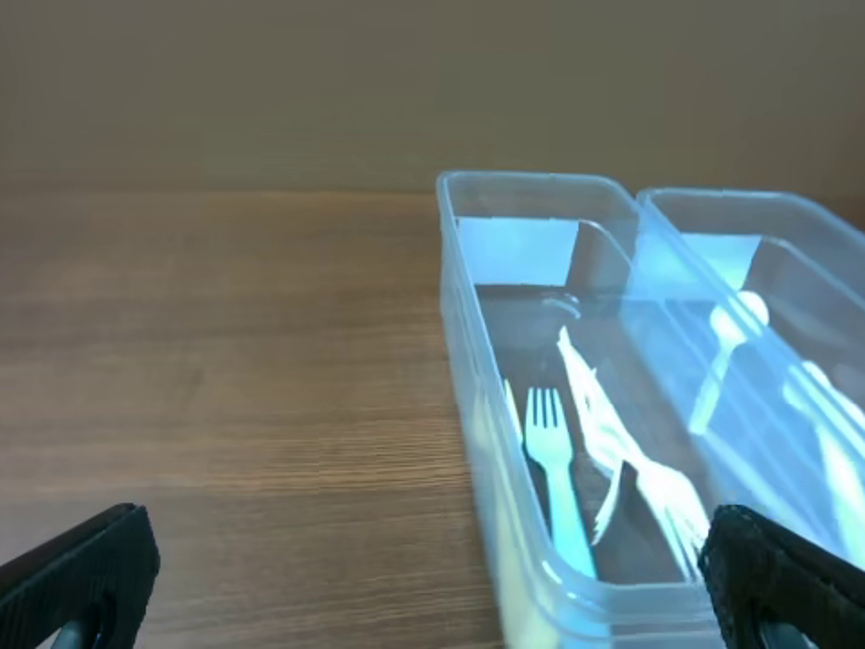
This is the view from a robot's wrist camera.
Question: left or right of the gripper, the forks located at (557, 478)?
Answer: right

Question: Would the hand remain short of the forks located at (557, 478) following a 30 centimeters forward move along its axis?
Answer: no

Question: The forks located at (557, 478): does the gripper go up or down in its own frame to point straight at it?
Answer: down

